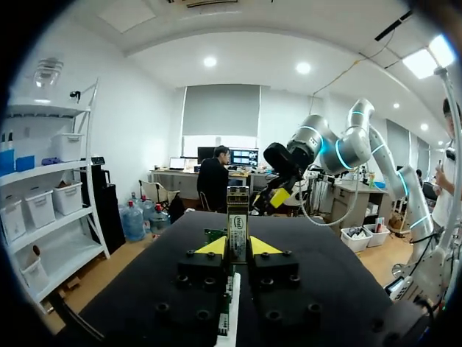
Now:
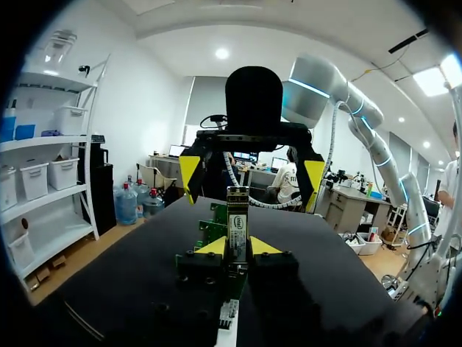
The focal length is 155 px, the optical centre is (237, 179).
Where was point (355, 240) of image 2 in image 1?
[362, 233]
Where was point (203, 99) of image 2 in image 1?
[197, 108]
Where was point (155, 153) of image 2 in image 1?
[156, 167]
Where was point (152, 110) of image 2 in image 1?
[148, 126]
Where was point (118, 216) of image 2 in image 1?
[127, 233]
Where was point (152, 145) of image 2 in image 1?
[152, 160]
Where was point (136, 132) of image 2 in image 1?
[135, 150]
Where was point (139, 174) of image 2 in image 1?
[142, 191]
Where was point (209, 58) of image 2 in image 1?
[198, 68]
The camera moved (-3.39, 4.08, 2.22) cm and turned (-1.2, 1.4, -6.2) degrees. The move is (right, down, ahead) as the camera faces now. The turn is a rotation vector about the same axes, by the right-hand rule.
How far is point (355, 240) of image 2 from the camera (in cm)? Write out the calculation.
Same point in image 1: (362, 233)
Lens distortion: too large to triangulate
Estimated depth ≈ 146.3 cm
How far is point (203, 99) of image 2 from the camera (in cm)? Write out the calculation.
Same point in image 1: (197, 108)
Lens distortion: too large to triangulate
Estimated depth ≈ 297.3 cm
